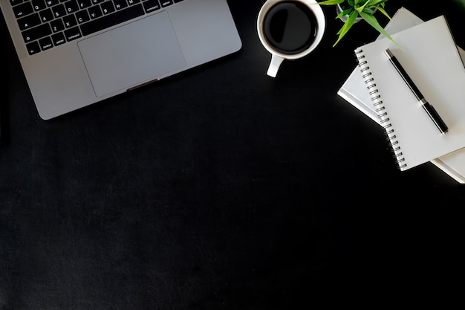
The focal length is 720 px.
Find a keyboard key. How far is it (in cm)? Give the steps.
Position in the image: (111, 19)
Endpoints: (81, 30), (142, 9)
Size in pixels = sqrt((142 - 81)^2 + (30 - 9)^2) = 65 px
Actual size ≈ 9.2 cm
Depth = focal length * actual size / size in pixels = 720 * 9.2 / 65 = 101.9 cm
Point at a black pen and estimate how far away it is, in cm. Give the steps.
Position in the image: (417, 94)
Endpoints: (385, 50), (446, 131)
Size in pixels = sqrt((446 - 385)^2 + (131 - 50)^2) = 101 px
Actual size ≈ 13.5 cm
Depth = focal length * actual size / size in pixels = 720 * 13.5 / 101 = 96.2 cm
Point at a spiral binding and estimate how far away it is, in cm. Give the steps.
Position in the image: (380, 108)
Endpoints: (358, 49), (402, 166)
Size in pixels = sqrt((402 - 358)^2 + (166 - 49)^2) = 125 px
Actual size ≈ 16.9 cm
Depth = focal length * actual size / size in pixels = 720 * 16.9 / 125 = 97.3 cm
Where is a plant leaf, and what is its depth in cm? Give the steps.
Position in the image: (377, 27)
Endpoints: (359, 12), (402, 50)
Size in pixels = sqrt((402 - 359)^2 + (50 - 12)^2) = 57 px
Actual size ≈ 7.3 cm
Depth = focal length * actual size / size in pixels = 720 * 7.3 / 57 = 92.2 cm
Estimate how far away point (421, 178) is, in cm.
101.1
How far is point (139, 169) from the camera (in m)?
1.036
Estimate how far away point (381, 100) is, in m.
0.966
